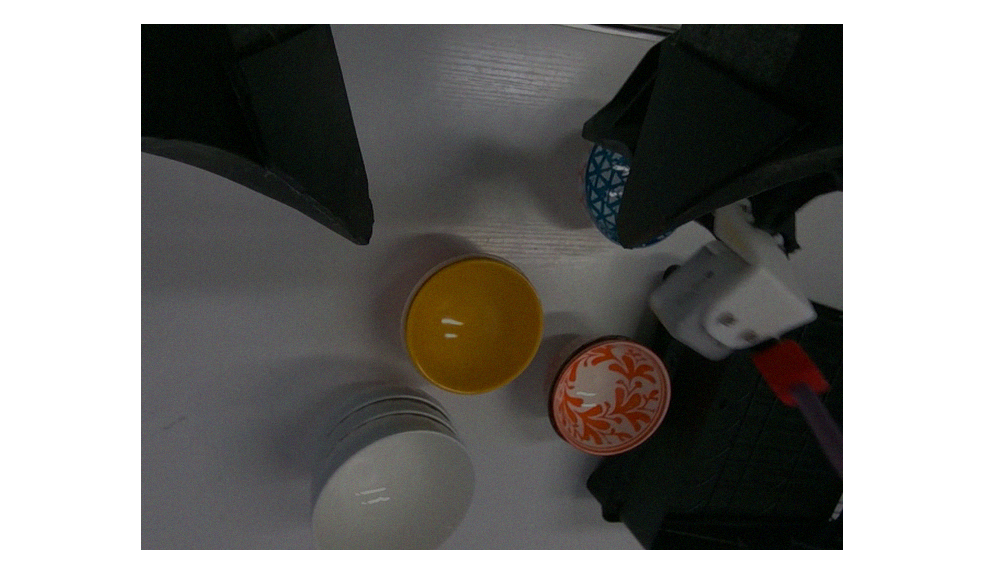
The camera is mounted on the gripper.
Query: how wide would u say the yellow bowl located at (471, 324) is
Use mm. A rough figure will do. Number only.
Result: 113
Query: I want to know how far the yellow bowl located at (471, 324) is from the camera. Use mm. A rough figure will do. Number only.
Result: 376
